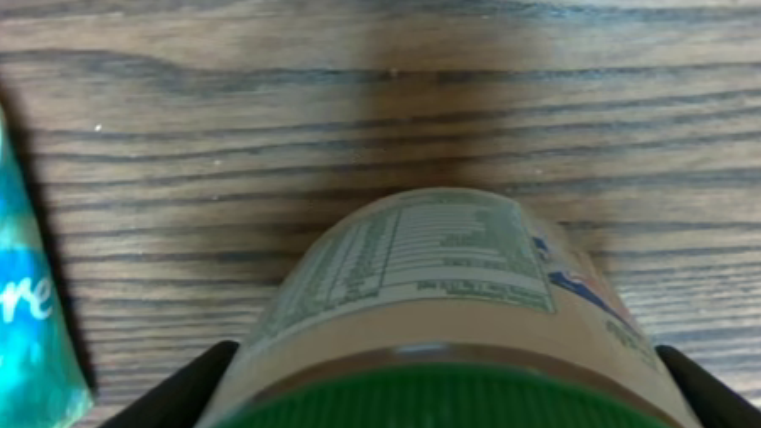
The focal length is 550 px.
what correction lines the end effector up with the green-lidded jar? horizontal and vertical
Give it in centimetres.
right: 0.2 cm; up: 2.9 cm
